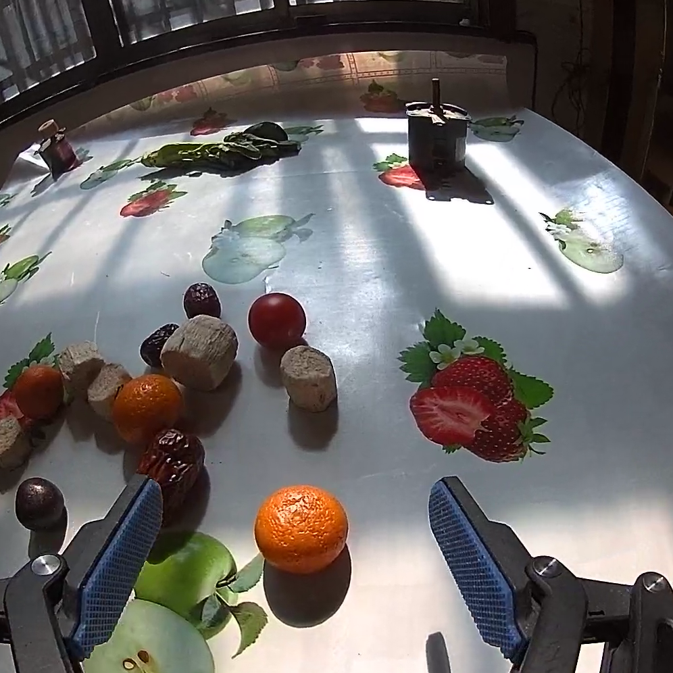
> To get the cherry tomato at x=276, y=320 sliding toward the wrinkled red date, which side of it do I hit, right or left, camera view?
right
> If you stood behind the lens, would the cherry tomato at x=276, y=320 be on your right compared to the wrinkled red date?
yes
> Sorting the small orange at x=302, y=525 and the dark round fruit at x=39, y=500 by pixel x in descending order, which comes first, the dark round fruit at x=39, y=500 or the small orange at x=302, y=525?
the small orange
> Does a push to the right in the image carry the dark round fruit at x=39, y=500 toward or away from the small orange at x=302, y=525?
toward
